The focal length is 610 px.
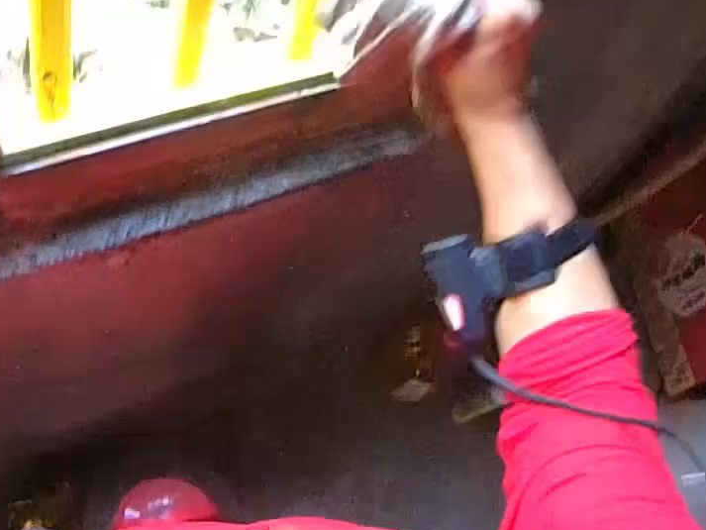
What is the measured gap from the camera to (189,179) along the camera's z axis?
1.547 ft

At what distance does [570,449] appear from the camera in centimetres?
30.0

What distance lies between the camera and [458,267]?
39.2cm

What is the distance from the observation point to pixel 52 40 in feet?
1.118

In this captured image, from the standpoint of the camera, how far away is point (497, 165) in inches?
14.86

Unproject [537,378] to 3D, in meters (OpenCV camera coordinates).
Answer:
(0.114, 0.072, 0.360)

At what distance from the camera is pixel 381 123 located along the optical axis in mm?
565

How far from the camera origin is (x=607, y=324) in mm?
354

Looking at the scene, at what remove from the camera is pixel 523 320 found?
38.0 cm

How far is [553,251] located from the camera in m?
0.364
